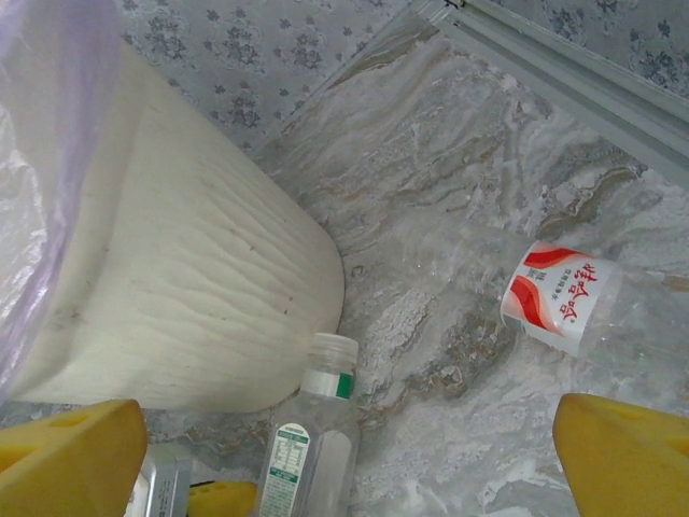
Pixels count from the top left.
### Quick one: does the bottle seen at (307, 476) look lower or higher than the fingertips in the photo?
lower

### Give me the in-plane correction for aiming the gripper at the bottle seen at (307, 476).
left: 1 inch; down: 8 inches

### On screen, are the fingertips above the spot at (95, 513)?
yes

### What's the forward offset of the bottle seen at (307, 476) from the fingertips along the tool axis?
5 inches

